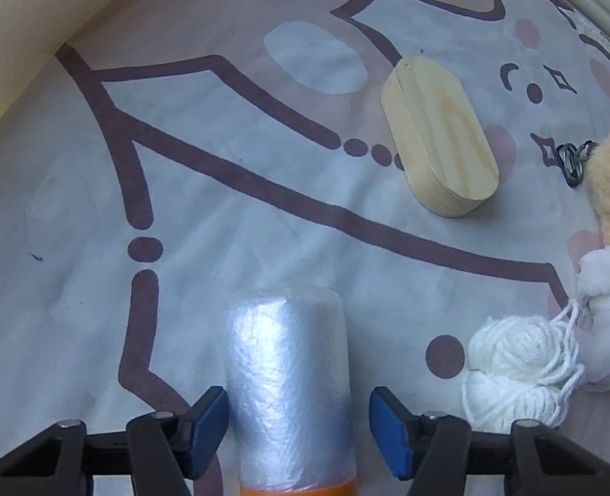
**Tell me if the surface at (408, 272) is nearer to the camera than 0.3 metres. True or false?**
true

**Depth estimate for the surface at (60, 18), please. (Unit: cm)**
20.5 centimetres

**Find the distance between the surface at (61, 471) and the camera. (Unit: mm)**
67 millimetres

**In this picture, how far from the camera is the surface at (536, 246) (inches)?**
8.8 inches

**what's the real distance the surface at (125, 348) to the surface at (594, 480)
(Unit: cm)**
16.5 centimetres

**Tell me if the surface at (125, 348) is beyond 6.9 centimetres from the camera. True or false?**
true

